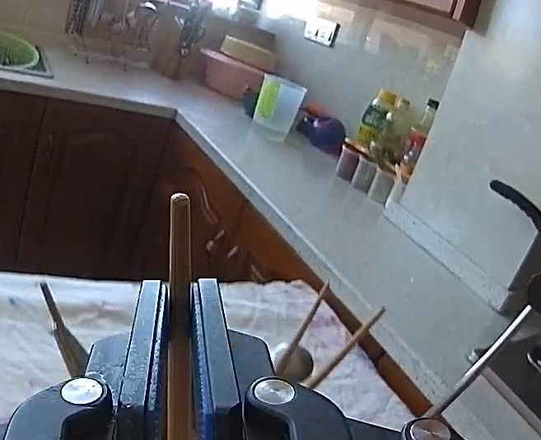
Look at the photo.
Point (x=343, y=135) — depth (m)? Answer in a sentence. Seen from the camera, point (x=343, y=135) lies at a depth of 1.510 metres.
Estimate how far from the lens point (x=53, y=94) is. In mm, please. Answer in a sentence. Point (x=53, y=94) has a depth from the camera of 1183 millimetres.
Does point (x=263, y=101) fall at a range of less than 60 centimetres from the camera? no
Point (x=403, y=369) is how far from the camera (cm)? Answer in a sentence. Point (x=403, y=369) appears at a camera distance of 66.5 centimetres.
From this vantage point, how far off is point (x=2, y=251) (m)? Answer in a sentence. Point (x=2, y=251) has a depth from the camera of 1.326 metres.
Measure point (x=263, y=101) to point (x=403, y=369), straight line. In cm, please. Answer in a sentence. Taking depth into account, point (x=263, y=101) and point (x=403, y=369) are 86.6 centimetres apart.
